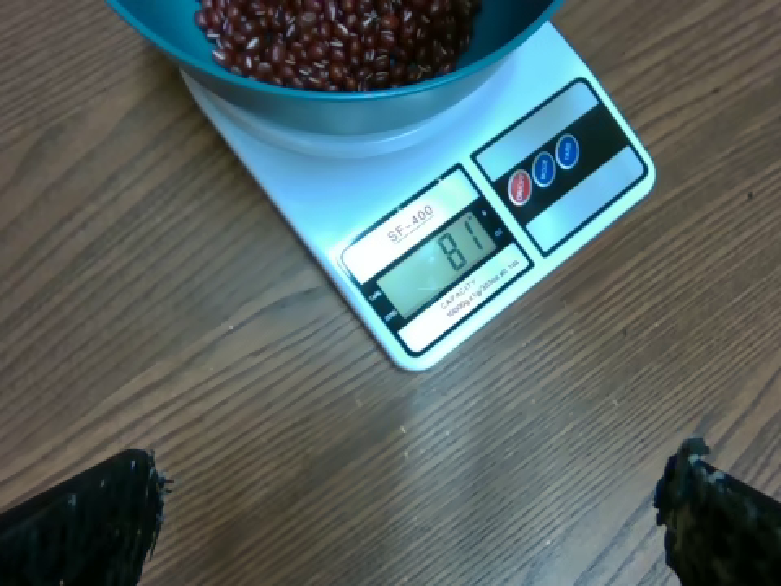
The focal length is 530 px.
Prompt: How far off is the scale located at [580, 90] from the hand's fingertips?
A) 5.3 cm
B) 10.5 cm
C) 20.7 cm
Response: C

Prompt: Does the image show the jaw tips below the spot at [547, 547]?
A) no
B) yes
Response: A

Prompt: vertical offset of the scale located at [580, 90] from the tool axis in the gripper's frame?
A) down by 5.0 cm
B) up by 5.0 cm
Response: B

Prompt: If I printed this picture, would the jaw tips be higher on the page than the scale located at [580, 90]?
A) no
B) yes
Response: A

